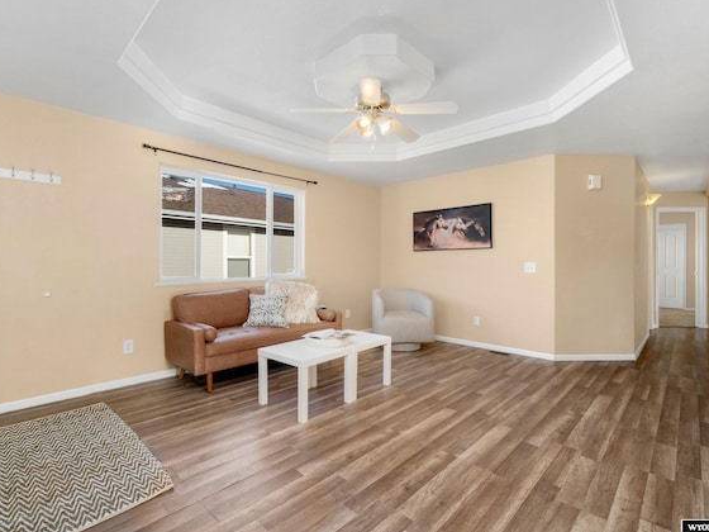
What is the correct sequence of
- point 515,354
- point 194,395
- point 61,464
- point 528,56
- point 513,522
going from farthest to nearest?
point 515,354
point 194,395
point 528,56
point 61,464
point 513,522

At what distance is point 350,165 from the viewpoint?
195 inches

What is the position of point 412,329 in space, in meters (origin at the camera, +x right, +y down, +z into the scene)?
(0.74, 0.83, 4.77)

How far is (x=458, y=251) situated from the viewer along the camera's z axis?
532cm

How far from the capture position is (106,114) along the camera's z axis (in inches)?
126

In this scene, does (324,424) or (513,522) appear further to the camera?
(324,424)

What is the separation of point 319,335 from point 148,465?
1.60 m

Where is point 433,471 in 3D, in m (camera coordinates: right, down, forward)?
(0.45, 1.17, 2.09)

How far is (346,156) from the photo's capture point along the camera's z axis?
4.76 metres

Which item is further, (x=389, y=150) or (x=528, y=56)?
(x=389, y=150)

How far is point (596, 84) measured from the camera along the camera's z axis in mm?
2844

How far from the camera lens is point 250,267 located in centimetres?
459

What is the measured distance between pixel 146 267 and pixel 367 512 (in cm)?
306

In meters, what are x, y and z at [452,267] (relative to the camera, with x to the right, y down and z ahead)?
(1.43, 0.03, 5.38)

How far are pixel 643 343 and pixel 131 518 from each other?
20.3 feet

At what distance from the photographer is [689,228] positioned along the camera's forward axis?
8.04m

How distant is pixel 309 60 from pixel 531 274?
360 centimetres

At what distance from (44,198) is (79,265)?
0.61 metres

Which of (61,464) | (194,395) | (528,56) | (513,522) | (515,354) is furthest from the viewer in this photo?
(515,354)

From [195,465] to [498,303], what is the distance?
13.3ft

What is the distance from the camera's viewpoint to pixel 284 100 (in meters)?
3.42

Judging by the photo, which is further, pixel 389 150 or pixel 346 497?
pixel 389 150

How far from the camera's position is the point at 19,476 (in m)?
1.96
